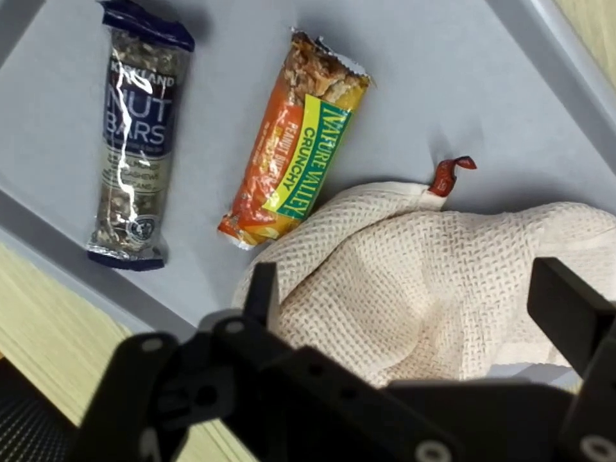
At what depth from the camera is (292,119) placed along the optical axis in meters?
0.232

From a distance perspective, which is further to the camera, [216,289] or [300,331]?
[216,289]

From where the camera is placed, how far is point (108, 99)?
0.781 feet

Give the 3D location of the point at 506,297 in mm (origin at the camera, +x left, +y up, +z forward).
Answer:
(-108, -36, 254)

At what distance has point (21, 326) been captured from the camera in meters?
0.340

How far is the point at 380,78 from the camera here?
0.801ft

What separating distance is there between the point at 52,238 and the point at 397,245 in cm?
21.2

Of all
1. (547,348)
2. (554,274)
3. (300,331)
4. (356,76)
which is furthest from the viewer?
(547,348)

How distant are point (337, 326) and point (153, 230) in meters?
0.122

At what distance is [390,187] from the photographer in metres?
0.272

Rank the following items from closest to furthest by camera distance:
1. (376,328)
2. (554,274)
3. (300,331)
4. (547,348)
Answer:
1. (554,274)
2. (300,331)
3. (376,328)
4. (547,348)

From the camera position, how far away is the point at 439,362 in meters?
0.300

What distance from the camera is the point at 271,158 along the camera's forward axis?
0.242m

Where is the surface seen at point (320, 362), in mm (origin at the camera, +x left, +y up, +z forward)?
(-2, -26, 92)

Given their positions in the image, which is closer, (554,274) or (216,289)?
(554,274)

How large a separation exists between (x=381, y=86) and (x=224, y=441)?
12.40 inches

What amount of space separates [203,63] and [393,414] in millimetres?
215

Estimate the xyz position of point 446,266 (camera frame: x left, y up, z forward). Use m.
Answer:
(-0.079, -0.020, 0.264)

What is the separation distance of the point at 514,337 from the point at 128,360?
28.9cm

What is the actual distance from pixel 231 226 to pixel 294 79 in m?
0.093

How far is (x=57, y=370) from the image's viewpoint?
360mm

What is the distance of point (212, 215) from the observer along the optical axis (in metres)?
0.288

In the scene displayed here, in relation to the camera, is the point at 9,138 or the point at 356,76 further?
the point at 9,138
